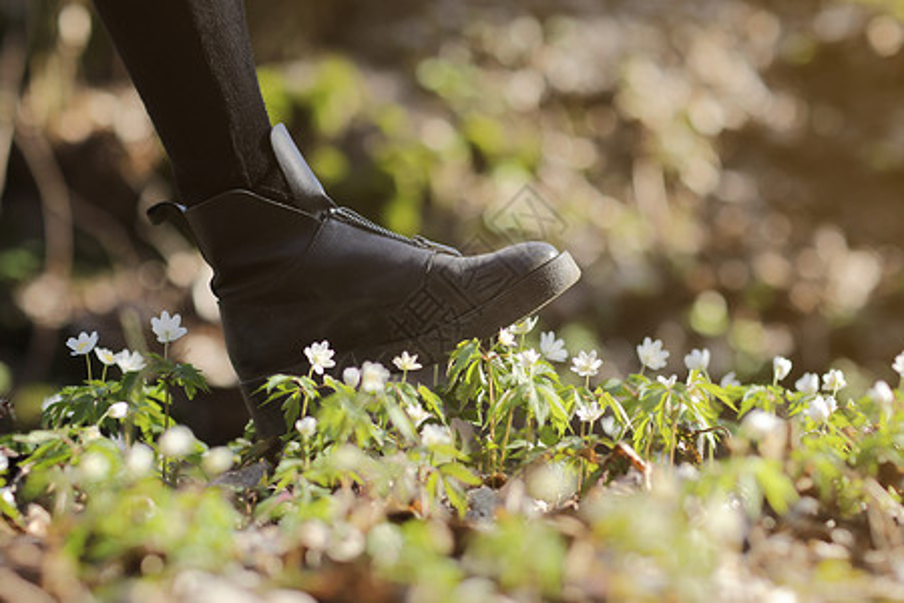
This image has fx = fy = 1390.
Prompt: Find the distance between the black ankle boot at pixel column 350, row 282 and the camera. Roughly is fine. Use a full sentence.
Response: In this image, the depth of the black ankle boot at pixel column 350, row 282 is roughly 103 centimetres.

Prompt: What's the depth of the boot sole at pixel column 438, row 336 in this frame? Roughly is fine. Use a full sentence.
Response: The boot sole at pixel column 438, row 336 has a depth from the camera of 102 centimetres.

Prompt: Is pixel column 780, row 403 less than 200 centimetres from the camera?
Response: Yes.

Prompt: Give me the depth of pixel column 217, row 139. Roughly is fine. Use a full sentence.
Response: The distance from the camera to pixel column 217, row 139 is 100 centimetres.

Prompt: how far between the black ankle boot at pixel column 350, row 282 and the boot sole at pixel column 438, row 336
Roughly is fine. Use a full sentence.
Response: The distance separating the black ankle boot at pixel column 350, row 282 and the boot sole at pixel column 438, row 336 is roughly 8 centimetres.

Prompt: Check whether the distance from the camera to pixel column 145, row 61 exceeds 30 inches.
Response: Yes.

